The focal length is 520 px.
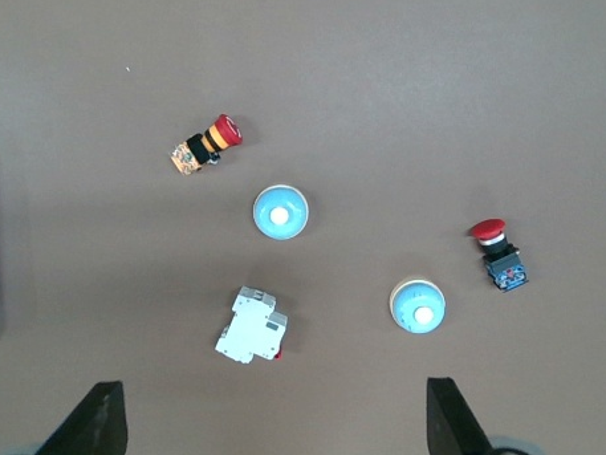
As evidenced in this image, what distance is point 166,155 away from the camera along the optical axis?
0.597m

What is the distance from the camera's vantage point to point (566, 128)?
57.2 centimetres

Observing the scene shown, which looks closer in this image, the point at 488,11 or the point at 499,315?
the point at 488,11

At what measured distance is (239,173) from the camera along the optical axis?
59.7 cm

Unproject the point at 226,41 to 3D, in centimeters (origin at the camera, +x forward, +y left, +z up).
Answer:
(57.0, 8.7, 21.0)

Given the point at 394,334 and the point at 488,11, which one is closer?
the point at 488,11

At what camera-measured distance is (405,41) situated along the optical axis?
56.2cm

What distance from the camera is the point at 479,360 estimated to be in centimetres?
62.9

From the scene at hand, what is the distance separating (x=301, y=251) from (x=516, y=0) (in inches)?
14.61

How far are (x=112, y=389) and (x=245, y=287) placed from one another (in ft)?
1.523

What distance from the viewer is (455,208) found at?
0.596 meters

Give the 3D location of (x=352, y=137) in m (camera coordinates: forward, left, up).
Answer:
(0.585, -0.056, 0.104)

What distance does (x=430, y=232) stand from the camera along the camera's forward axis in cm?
60.2

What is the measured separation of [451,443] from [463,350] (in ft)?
1.762

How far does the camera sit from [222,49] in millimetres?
571

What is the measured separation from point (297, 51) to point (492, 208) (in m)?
0.289

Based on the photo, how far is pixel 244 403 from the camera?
652 millimetres

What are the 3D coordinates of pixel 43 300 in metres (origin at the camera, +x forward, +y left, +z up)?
(0.636, 0.319, -0.089)

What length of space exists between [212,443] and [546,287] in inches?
17.96

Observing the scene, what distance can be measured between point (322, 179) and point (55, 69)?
1.095ft

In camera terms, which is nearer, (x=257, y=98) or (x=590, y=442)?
(x=257, y=98)
